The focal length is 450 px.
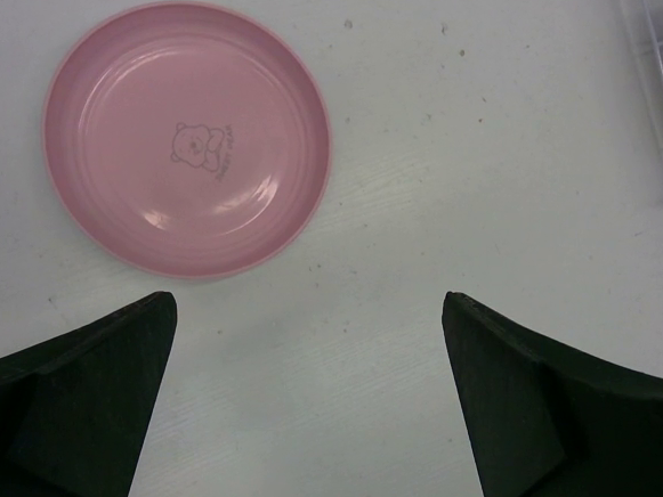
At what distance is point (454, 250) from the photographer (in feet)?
1.32

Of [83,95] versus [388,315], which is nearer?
[83,95]

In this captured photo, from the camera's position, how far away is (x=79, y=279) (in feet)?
1.07

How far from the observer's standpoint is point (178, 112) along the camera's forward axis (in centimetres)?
33.8

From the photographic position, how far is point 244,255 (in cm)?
33.8

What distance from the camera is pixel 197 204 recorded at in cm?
34.1

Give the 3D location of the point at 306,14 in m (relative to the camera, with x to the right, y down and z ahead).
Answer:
(-0.021, -0.198, 0.377)

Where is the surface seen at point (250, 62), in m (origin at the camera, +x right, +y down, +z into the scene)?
(-0.063, -0.146, 0.347)

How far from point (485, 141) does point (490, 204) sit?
58 millimetres

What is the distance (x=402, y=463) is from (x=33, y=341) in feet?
1.01

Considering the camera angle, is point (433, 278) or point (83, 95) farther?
point (433, 278)

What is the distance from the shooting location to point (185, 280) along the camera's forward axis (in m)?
0.34

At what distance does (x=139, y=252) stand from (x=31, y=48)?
6.78 inches

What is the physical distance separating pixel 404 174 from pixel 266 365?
0.20m

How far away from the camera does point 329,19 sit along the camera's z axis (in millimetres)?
382

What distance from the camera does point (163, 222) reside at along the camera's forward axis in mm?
335

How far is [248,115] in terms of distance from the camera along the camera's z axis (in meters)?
0.35

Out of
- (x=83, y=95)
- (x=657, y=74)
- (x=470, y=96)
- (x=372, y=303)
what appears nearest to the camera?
(x=83, y=95)

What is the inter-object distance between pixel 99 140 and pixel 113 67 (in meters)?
0.06

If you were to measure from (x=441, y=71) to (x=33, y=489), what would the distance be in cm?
41.6

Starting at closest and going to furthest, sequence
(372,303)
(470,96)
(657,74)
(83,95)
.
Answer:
1. (83,95)
2. (372,303)
3. (470,96)
4. (657,74)

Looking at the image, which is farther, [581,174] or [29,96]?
[581,174]

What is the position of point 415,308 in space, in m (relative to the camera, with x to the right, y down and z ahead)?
(0.074, 0.053, 0.391)
